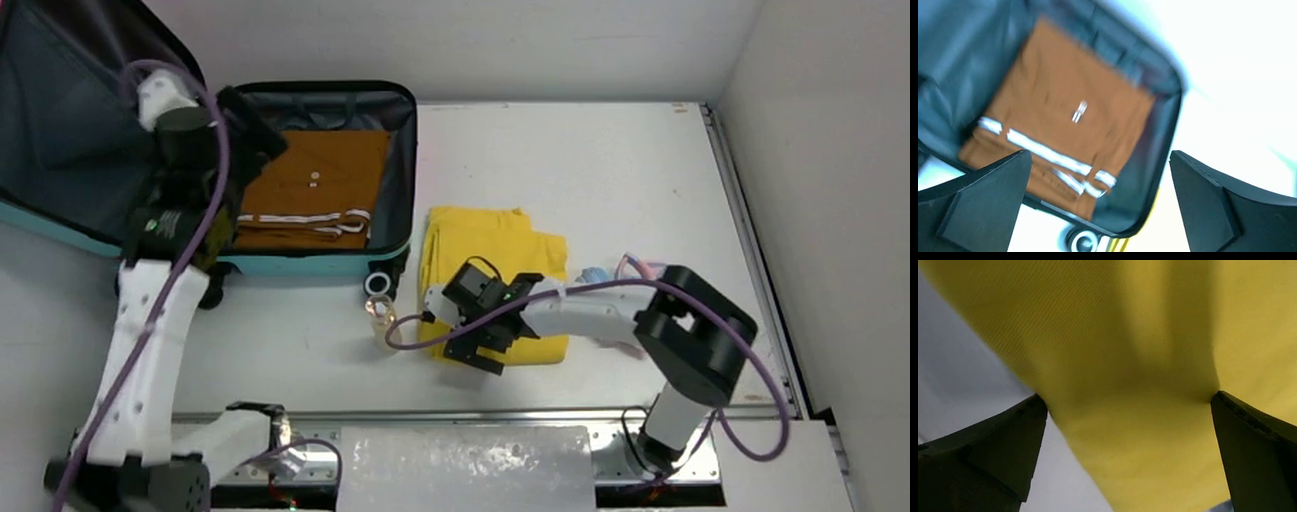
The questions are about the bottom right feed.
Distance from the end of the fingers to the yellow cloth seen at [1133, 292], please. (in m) I estimate 0.062 m.
